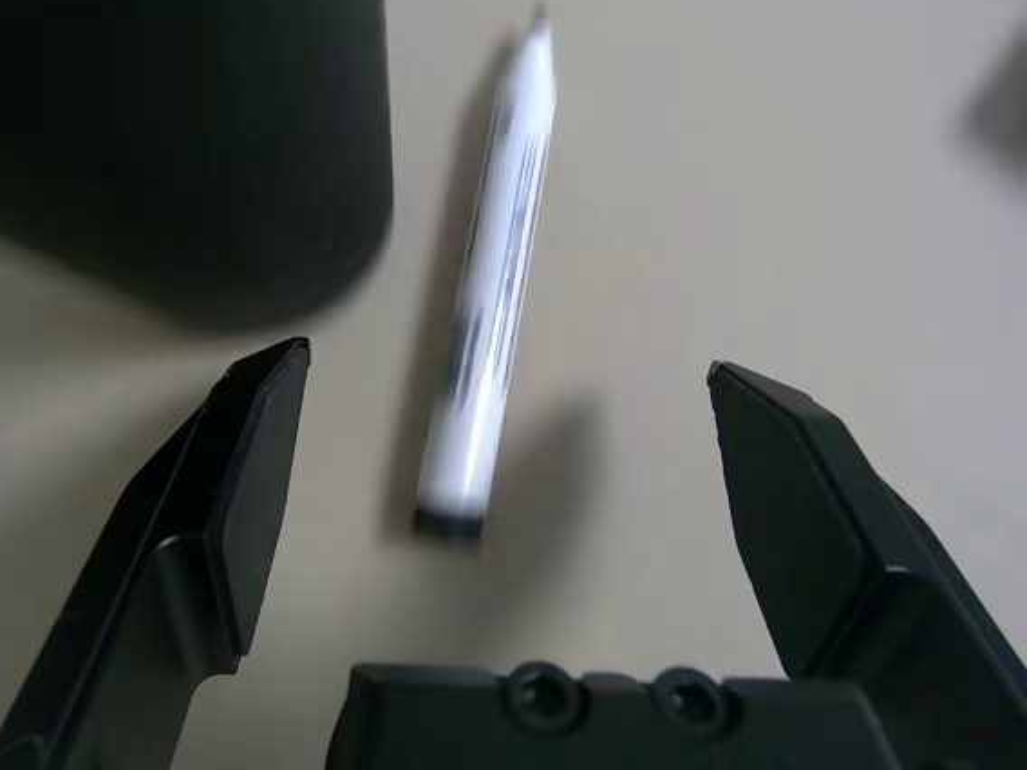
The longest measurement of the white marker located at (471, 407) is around 4.7 inches.
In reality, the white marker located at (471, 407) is 0.5 inches wide.
